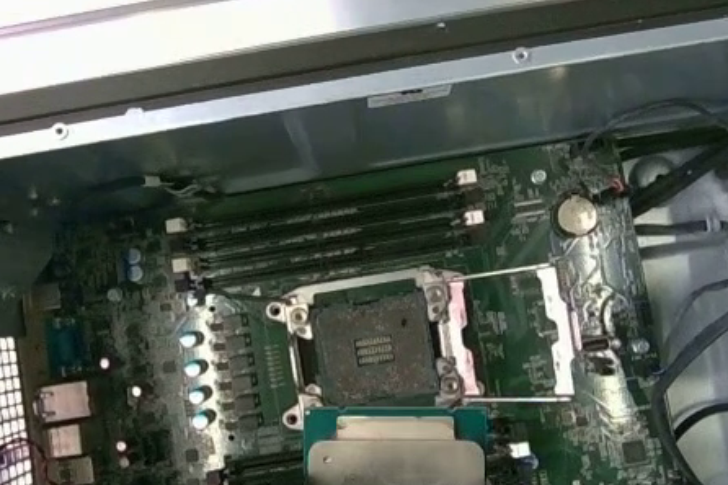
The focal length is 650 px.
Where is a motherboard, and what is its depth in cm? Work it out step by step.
Location: (469, 280)
Opposite edges: (36, 410), (655, 350)
Apparent span = sqrt((655 - 36)^2 + (410 - 350)^2) = 622 px
Physical span: about 30.5 cm
Distance = focal length * physical span / apparent span = 650 * 30.5 / 622 = 31.9 cm
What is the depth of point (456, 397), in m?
0.323
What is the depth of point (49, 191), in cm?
27.8
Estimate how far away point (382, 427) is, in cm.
16.2
